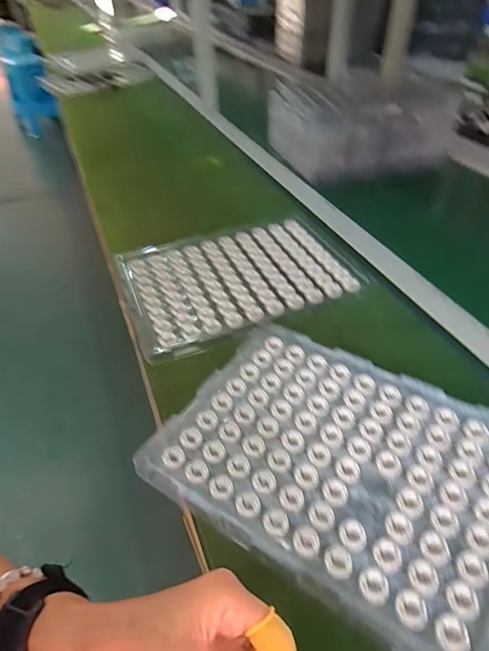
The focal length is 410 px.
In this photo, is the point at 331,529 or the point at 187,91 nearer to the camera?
the point at 331,529

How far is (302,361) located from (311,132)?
0.603m

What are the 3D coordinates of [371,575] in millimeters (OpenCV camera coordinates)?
(106, 209, 313)

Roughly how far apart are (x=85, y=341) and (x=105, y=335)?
0.295 ft

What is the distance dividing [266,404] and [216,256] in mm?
315

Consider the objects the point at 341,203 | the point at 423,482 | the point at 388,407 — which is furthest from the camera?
the point at 341,203

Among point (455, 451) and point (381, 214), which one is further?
point (381, 214)

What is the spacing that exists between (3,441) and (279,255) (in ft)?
4.351

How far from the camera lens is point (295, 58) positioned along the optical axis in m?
1.987

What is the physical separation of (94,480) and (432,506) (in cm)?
146.7

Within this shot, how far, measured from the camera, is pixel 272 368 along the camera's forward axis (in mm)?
494

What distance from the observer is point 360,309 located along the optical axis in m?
0.584

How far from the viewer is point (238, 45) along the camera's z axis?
2.235 meters

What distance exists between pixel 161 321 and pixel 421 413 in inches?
14.02

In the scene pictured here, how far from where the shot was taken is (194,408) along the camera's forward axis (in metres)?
0.448

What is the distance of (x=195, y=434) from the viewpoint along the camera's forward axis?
1.399ft

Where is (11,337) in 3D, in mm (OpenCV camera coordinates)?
(-878, 55, 1551)

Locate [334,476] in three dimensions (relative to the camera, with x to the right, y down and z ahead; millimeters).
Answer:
(89, 149, 381)

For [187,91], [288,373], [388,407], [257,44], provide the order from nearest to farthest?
1. [388,407]
2. [288,373]
3. [187,91]
4. [257,44]

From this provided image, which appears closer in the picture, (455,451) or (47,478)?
(455,451)

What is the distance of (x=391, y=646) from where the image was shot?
10.88 inches

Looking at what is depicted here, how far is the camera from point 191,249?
70.6 cm

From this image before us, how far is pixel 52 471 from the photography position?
1.495m
